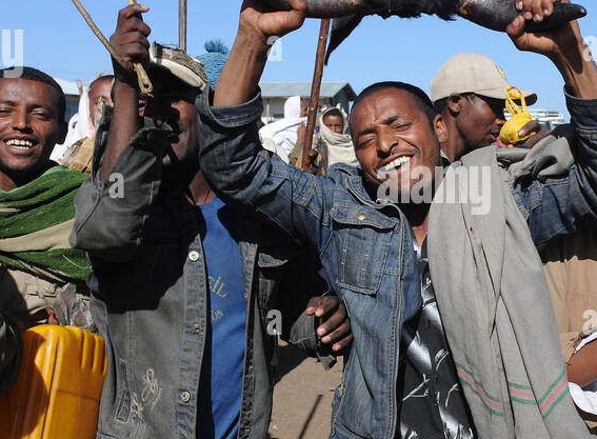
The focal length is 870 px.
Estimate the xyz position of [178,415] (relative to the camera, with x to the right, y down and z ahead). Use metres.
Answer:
(-0.36, 0.61, 2.76)

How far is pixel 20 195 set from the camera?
355 centimetres

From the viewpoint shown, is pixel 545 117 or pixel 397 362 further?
pixel 545 117

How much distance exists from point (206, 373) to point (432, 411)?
0.77 m

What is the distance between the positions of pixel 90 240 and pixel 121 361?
47 cm

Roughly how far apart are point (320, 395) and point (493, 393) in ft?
17.0

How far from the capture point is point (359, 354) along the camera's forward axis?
2.54 m

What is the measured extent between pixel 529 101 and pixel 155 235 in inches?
145

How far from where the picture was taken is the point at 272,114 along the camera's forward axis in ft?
112

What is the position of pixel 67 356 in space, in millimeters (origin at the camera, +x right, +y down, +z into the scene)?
(-733, 444, 2945)

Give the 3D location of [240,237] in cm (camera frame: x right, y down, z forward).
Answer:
(-18, 6, 291)

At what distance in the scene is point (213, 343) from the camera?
113 inches

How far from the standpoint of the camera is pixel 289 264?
299 cm

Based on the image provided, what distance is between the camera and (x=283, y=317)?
10.2 feet

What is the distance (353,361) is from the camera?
8.57ft

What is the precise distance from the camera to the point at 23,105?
365 centimetres

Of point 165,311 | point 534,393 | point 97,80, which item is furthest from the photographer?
point 97,80

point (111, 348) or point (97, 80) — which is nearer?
point (111, 348)

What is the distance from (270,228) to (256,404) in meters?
0.58

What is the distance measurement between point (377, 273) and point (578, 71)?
0.82m

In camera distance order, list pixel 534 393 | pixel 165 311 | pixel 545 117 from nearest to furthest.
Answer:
pixel 534 393
pixel 165 311
pixel 545 117

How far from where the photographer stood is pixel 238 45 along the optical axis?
2531 millimetres

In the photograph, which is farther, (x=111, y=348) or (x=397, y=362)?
(x=111, y=348)
